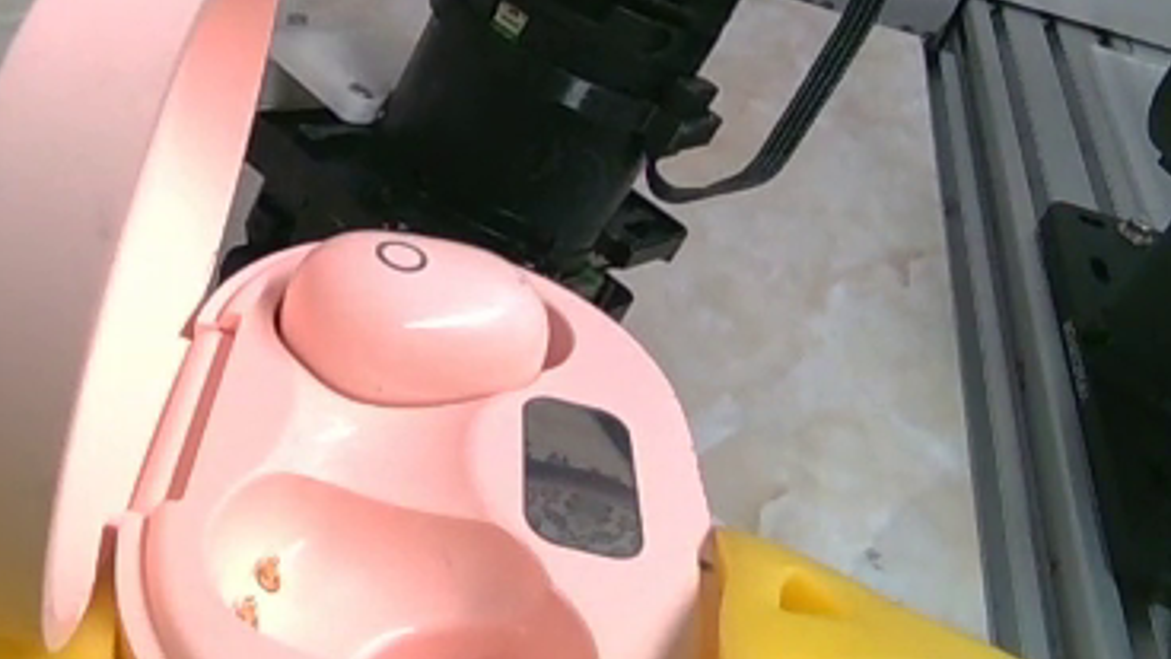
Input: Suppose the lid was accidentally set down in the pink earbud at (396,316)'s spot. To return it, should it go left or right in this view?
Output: left
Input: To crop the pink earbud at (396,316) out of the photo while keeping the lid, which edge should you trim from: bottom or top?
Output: bottom
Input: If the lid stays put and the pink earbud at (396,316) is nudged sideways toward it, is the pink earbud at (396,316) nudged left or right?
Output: left
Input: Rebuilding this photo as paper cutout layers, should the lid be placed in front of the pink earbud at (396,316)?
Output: yes
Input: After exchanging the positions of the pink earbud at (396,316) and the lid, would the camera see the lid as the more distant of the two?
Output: yes
